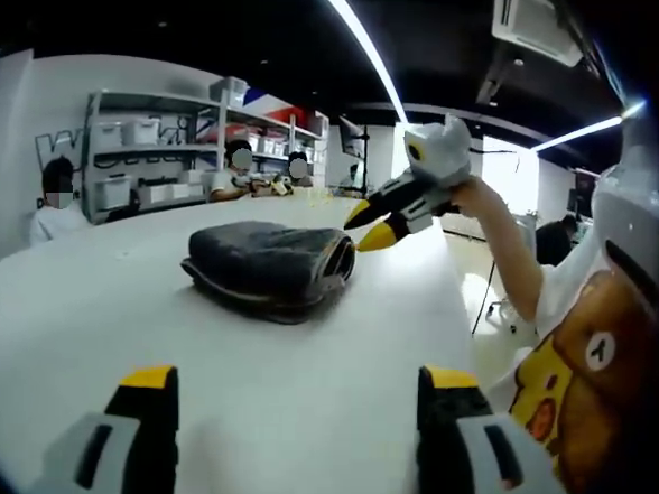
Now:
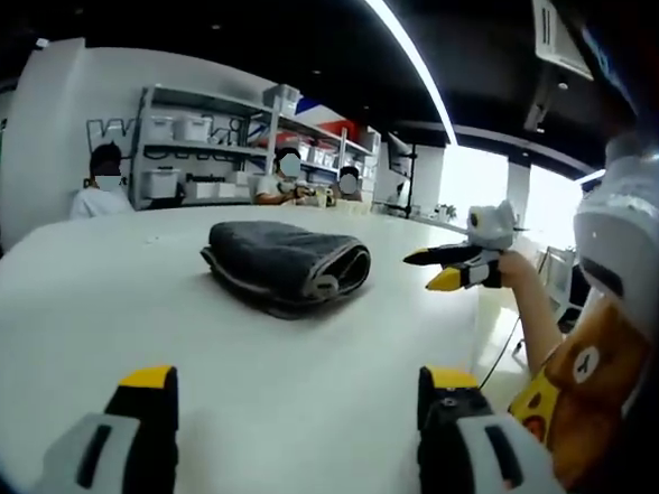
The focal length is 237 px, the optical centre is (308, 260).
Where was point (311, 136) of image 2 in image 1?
[259, 126]
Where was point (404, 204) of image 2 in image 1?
[359, 185]
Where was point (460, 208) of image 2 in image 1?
hidden
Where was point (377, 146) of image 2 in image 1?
[325, 130]
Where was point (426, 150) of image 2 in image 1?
[376, 130]
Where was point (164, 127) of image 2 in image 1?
[112, 133]
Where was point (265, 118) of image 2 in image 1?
[212, 112]
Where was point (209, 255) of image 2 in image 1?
[191, 267]
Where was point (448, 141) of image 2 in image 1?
[398, 119]
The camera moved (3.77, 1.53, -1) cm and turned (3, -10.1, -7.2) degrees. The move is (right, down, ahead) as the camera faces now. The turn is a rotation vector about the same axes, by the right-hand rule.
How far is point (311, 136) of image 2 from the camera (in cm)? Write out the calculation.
Same point in image 1: (259, 126)
Lens distortion: too large to triangulate
Estimated depth ~ 359.9 cm
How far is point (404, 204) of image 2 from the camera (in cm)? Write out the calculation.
Same point in image 1: (359, 185)
Lens distortion: too large to triangulate
Estimated depth ~ 221.3 cm
